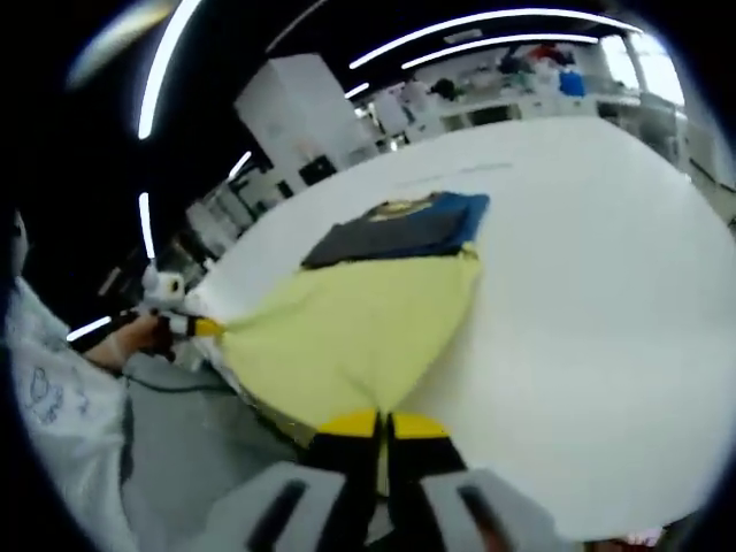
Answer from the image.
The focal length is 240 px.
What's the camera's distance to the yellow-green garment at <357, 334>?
I'd say 0.231 m.
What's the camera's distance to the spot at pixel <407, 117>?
I'd say 1.995 m.
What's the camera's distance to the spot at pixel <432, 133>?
I'd say 1.943 m.
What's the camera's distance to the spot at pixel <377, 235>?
I'd say 0.403 m.
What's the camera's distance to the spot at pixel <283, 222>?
I'd say 1.018 m.
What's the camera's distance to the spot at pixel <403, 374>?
I'd say 0.178 m.
